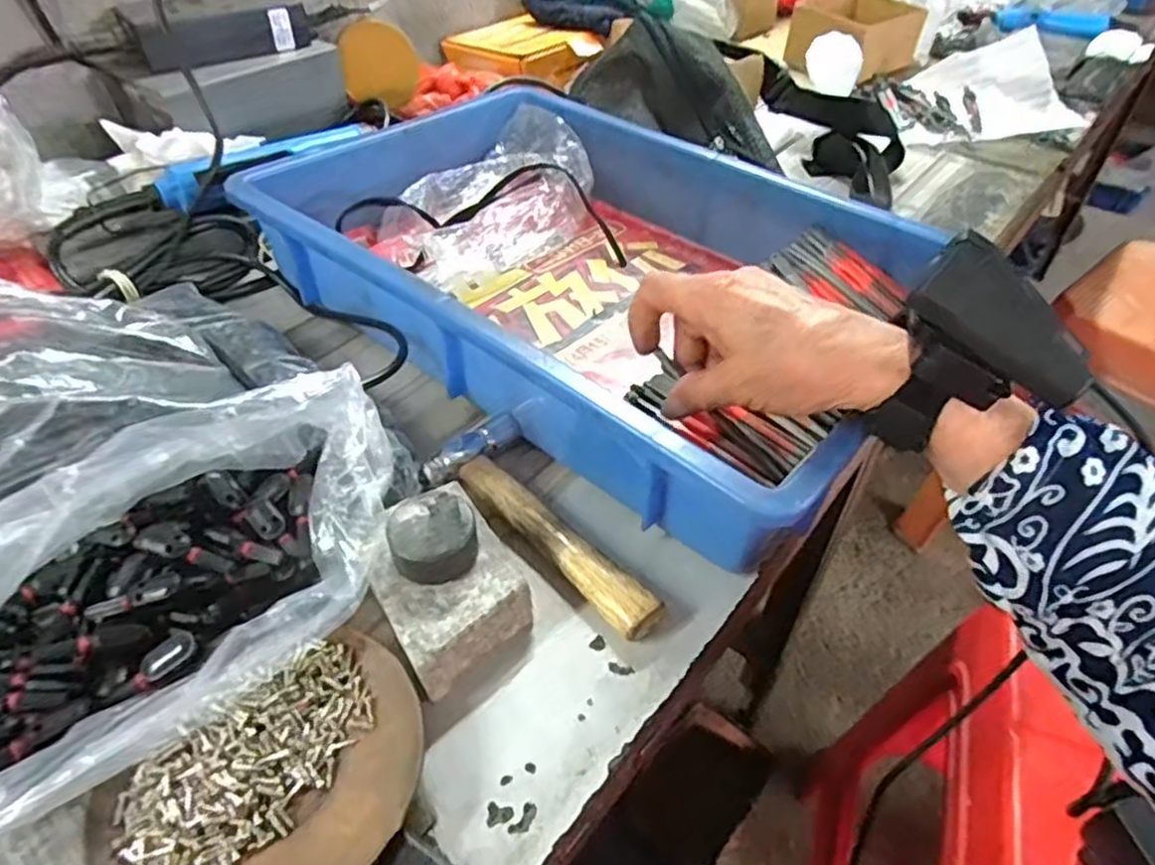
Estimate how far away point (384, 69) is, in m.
0.64
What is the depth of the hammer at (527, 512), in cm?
37.0
